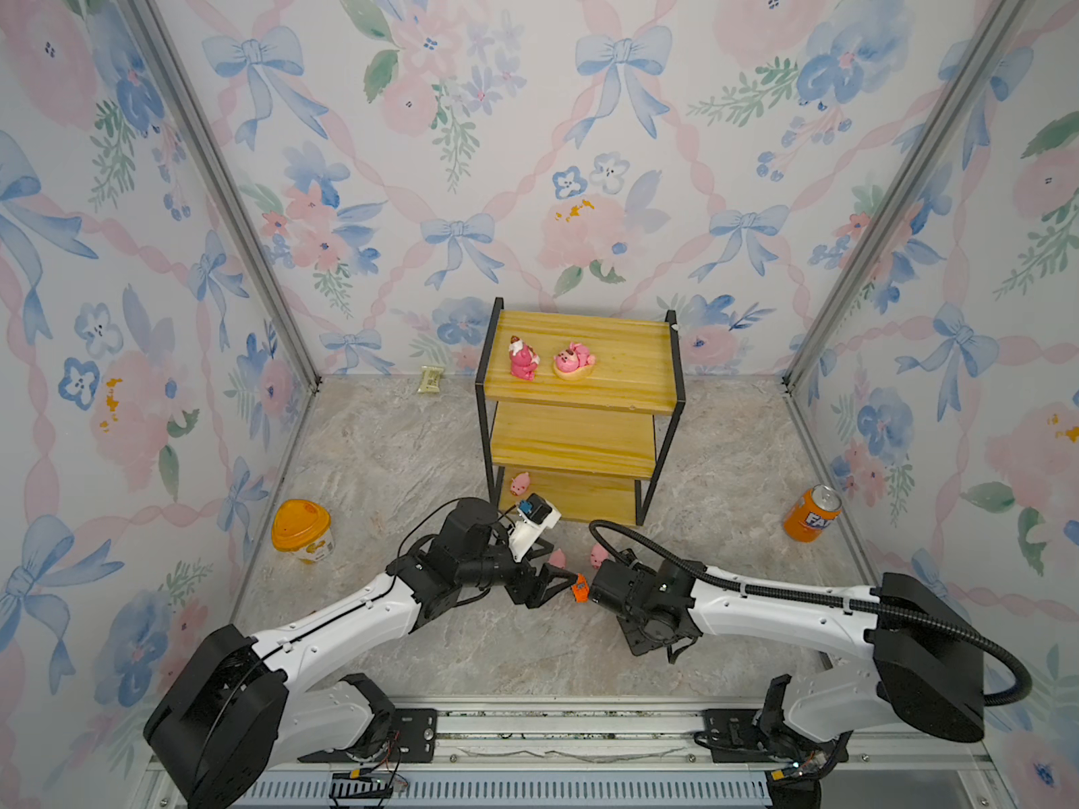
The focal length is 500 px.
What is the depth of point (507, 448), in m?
0.881
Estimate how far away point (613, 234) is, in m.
0.979
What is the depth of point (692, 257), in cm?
101.9
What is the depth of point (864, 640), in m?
0.445
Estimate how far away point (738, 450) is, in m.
1.094
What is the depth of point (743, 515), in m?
0.996
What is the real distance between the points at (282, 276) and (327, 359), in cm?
23.8
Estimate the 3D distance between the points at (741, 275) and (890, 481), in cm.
48.8
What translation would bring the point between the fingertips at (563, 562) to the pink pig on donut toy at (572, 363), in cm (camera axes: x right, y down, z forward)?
0.8, -30.2, -5.5
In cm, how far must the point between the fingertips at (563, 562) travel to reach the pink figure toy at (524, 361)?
31.7
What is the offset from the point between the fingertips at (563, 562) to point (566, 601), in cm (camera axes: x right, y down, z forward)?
1.4, 9.7, 10.6
